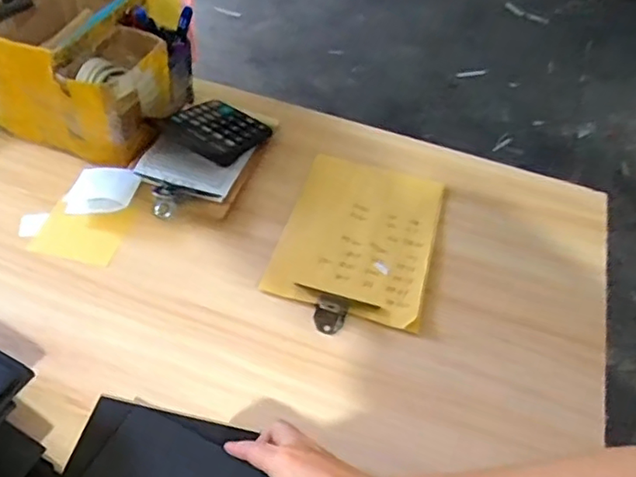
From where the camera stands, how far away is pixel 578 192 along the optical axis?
845 millimetres

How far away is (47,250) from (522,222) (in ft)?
1.97

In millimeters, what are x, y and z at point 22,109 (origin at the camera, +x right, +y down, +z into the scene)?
(-396, -173, 781)

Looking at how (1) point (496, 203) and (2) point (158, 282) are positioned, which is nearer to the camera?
(2) point (158, 282)

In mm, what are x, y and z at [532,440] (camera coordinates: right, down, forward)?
(204, 193, 566)

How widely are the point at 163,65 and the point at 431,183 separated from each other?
40.3 cm

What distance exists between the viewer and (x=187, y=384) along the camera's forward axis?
58.2 cm

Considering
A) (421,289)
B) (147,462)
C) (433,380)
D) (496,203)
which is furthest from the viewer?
(496,203)

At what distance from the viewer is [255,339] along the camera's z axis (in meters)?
0.63

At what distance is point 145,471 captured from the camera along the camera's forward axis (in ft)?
1.68

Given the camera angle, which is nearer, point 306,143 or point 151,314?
point 151,314

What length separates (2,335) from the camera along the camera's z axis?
602mm

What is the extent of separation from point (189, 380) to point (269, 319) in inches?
4.35

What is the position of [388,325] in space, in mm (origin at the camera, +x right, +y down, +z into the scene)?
(77, 95, 648)

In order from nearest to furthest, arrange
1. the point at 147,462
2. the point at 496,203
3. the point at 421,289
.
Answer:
the point at 147,462, the point at 421,289, the point at 496,203

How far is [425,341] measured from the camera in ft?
2.10

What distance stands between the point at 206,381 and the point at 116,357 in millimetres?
96

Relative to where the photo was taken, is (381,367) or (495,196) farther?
(495,196)

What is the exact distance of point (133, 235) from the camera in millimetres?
707

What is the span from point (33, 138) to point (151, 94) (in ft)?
0.60

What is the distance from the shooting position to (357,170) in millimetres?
827

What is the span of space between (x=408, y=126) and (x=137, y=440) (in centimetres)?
248.2

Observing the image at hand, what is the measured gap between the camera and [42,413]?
548 mm
